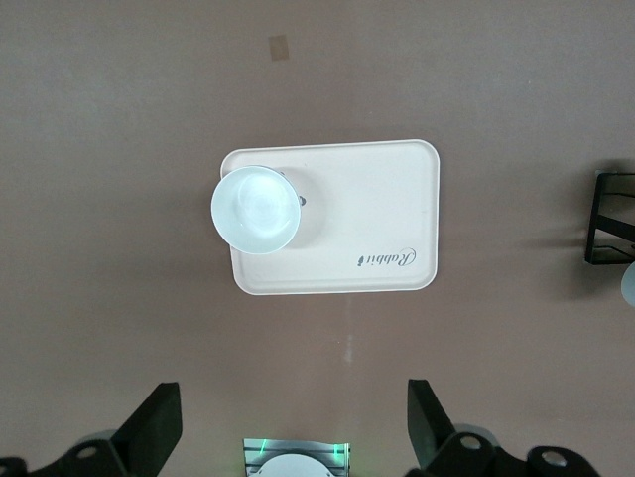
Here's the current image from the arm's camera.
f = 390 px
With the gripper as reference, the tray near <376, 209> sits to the right.
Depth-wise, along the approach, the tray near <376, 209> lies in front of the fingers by 40.1 centimetres.
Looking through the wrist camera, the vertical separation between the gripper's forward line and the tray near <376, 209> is 7.6 centimetres up.
